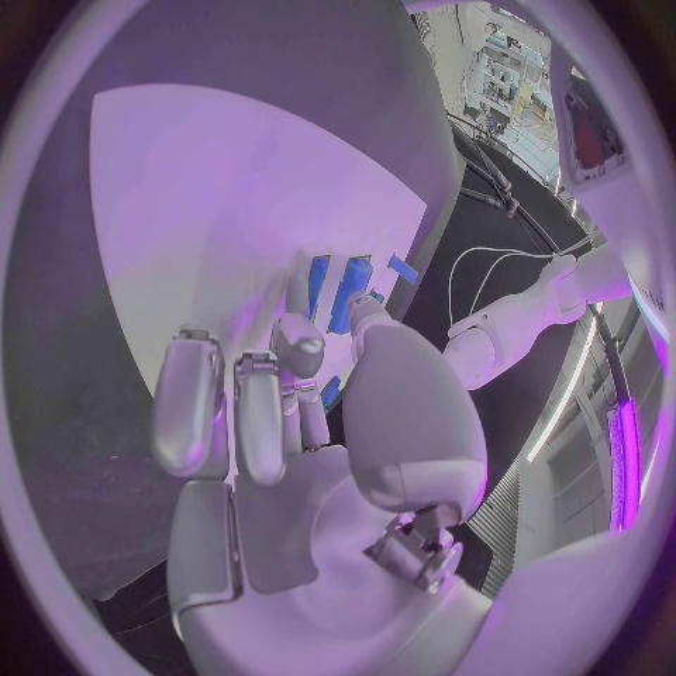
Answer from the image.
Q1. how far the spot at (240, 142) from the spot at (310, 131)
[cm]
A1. ~4 centimeters

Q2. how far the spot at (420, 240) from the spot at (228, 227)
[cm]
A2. ~38 centimeters

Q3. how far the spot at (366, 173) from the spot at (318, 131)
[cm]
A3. ~6 centimeters

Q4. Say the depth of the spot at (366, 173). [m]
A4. ~0.14 meters

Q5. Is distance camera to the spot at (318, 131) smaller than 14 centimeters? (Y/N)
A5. Y

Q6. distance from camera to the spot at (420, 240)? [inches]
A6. ~14 inches

